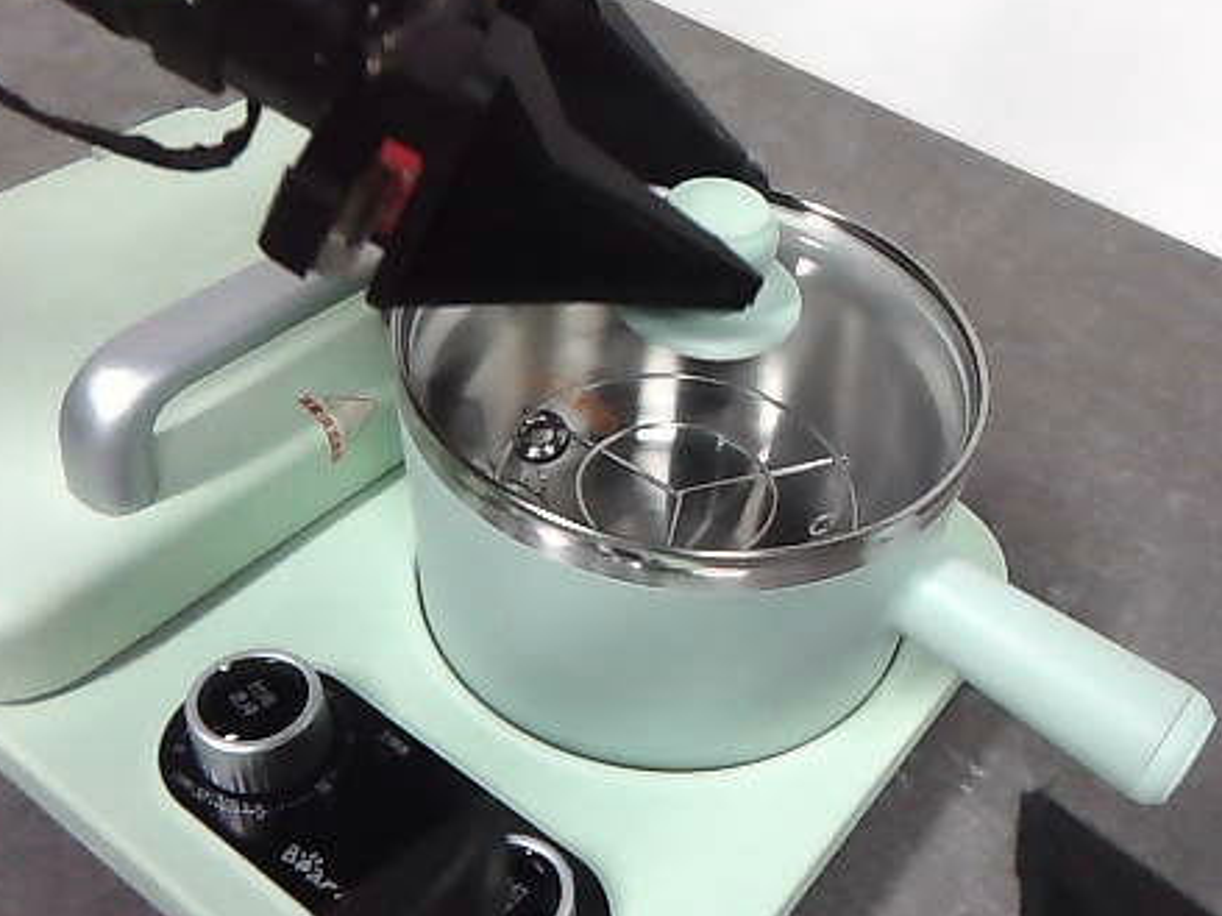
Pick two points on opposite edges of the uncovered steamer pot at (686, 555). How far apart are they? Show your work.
Actual size ≈ 15.9 cm
Opposite edges: (787, 748), (824, 209)
Size in the image = √((824 − 787)² + (748 − 209)²) = 540 px
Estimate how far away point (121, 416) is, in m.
0.33
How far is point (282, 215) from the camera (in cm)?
25.9
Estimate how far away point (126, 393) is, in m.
0.33
